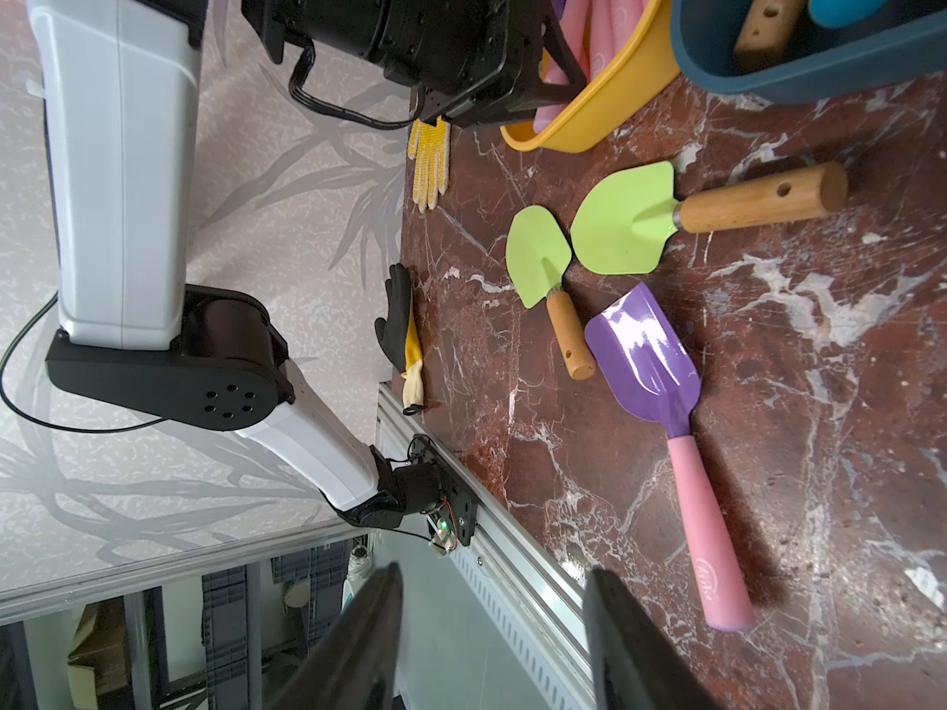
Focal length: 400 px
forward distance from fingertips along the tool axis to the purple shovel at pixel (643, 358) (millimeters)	194
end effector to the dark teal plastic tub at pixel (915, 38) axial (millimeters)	104
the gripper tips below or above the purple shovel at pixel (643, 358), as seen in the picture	below
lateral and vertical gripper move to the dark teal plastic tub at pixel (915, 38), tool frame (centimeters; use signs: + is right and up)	14, 12
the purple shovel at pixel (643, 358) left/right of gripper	right
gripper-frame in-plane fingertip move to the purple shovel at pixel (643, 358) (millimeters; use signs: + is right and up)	107, -41
